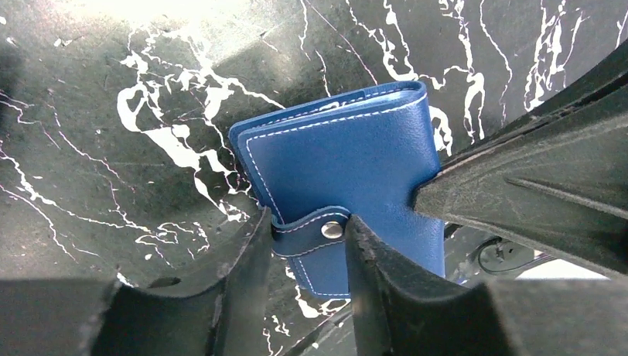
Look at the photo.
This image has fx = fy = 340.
(1) What depth would a depth sensor at the camera report for the card holder @ (347, 156)? (Unit: cm)
Write NOT_FOUND for anything that's not in the picture.
Solution: 13.1cm.
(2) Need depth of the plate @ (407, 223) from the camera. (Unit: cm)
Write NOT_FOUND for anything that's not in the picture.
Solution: NOT_FOUND
